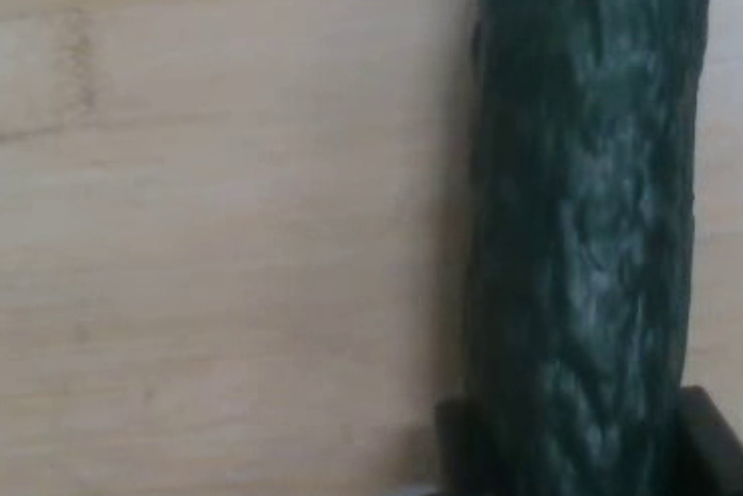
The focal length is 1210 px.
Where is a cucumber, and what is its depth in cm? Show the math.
Pixel: (588, 43)
Opposite edges: (471, 207), (690, 219)
Size in the image = sqrt((690 - 471)^2 + (219 - 207)^2) = 219 px
True size ≈ 3.2 cm
Distance = focal length * true size / size in the image = 1210 * 3.2 / 219 = 17.7 cm
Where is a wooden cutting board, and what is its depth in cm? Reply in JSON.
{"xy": [87, 87], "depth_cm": 24.3}
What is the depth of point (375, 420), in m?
0.229
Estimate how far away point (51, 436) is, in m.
0.235
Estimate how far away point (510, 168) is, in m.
0.180
